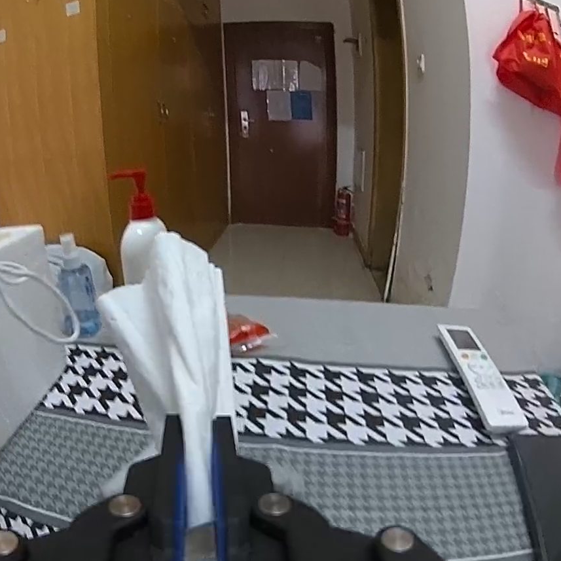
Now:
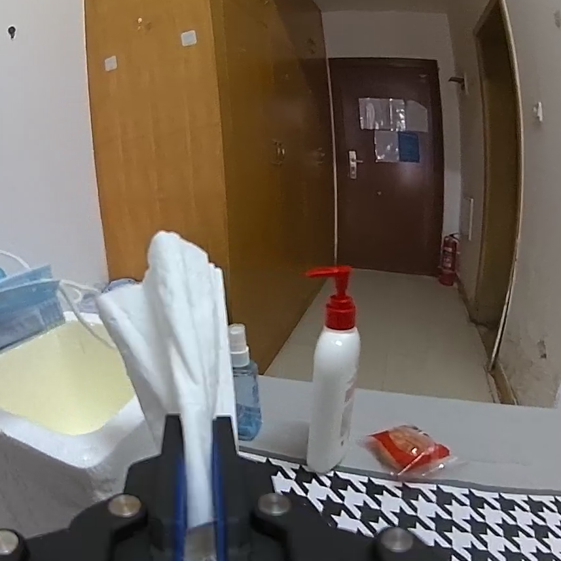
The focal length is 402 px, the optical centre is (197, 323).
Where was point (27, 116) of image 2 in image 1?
out of view
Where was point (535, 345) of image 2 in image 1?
[422, 279]
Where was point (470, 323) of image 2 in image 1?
[364, 268]
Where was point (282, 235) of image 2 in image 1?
[168, 190]
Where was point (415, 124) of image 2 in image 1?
[308, 83]
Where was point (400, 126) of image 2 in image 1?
[292, 85]
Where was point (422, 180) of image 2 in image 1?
[315, 137]
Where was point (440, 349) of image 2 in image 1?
[333, 292]
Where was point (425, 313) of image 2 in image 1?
[319, 261]
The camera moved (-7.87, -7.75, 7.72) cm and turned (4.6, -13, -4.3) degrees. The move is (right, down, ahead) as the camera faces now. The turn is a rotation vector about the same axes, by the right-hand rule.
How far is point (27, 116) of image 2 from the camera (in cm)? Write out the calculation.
In image 1: out of view, so can't triangulate
Depth ≈ 121.2 cm
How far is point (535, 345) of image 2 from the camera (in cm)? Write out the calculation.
In image 1: (422, 279)
Lens distortion: too large to triangulate
Depth ≈ 118.5 cm
